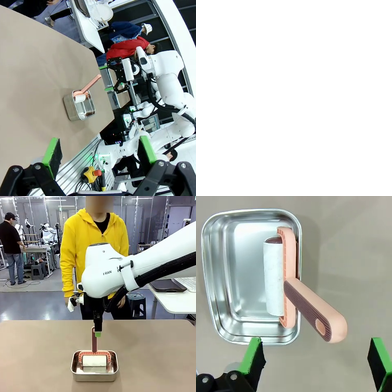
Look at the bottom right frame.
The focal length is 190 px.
### Tell me which of the lint roller near [289, 288] and pixel [326, 329] sits nearer to the lens.
Pixel [326, 329] is closest.

### What's the distance to pixel [225, 324] from the camera position? Measure in metres.
Maybe 0.282m.

### Which has more distance from the camera: the white roll near [273, 276] or pixel [255, 348]?
The white roll near [273, 276], I'd say.

### Does pixel [351, 324] appear closer to the camera than pixel [323, 319] in this picture? Yes or no?
no

### Length of the straight line joining the white roll near [273, 276] and the lint roller near [289, 288]? Measure in metres.
About 0.037m, straight-line.

### How far does the camera sit from the steel pan near [231, 235]? Measure in metres.
About 0.263m.

